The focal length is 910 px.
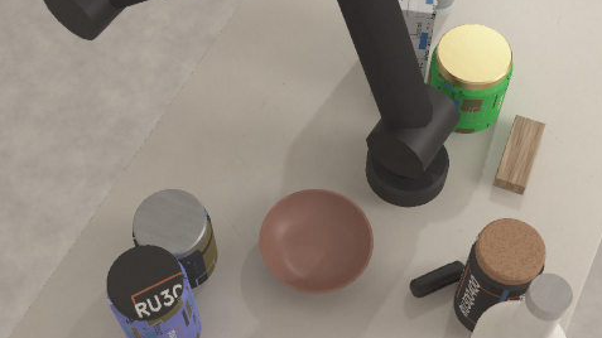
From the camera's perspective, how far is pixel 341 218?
102.0cm

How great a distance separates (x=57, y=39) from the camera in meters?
2.142

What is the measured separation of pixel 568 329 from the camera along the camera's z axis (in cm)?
178.7

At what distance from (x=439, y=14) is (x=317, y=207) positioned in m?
0.320

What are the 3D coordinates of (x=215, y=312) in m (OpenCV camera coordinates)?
(-0.092, 0.153, 0.980)

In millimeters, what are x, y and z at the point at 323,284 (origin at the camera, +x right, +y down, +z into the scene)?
(24, 123, 982)

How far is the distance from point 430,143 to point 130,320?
1.150 feet

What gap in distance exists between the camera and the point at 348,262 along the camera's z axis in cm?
99.8

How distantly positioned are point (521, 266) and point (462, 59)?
0.270 meters

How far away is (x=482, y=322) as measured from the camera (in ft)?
2.521

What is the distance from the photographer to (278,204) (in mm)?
1009

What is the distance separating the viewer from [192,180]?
3.468ft

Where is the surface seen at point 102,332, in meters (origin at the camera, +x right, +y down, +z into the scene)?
(-0.211, 0.174, 0.970)

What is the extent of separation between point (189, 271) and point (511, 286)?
322mm

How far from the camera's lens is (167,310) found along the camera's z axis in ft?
2.750

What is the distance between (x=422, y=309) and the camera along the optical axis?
0.979m
